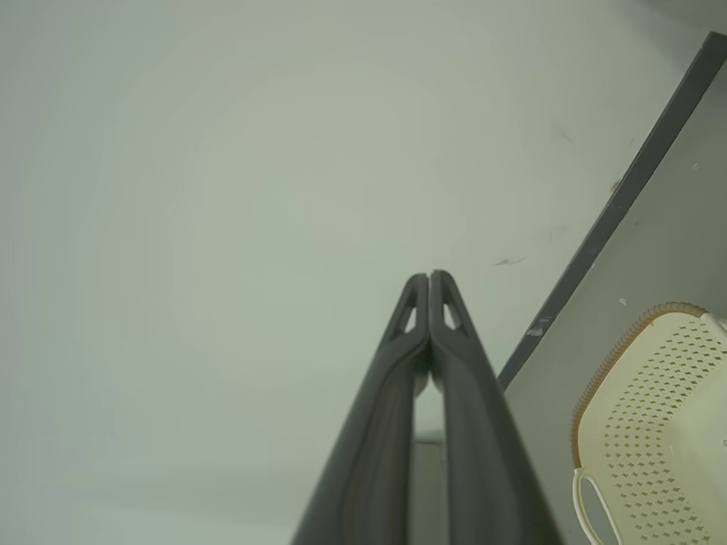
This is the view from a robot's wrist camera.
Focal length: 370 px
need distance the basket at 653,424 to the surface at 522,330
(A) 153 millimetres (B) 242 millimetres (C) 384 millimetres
(C) 384 millimetres
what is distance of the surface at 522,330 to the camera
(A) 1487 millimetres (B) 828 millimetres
(B) 828 millimetres
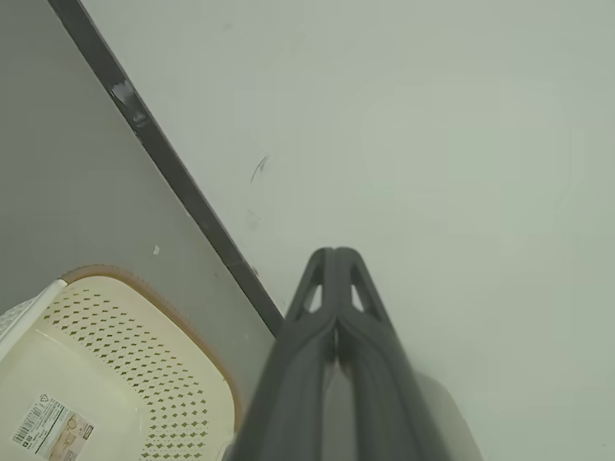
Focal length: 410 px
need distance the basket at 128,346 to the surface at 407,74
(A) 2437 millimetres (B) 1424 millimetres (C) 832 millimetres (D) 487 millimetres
(D) 487 millimetres
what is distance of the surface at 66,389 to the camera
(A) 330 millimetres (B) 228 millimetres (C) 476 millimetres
(C) 476 millimetres
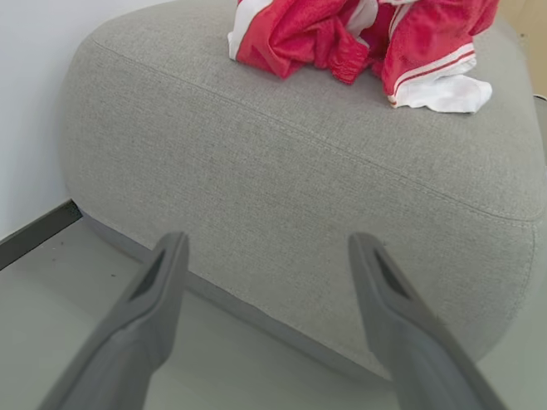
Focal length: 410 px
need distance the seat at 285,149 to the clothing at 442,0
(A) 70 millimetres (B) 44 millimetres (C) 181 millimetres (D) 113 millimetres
(C) 181 millimetres
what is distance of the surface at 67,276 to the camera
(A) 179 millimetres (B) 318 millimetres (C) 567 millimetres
(C) 567 millimetres
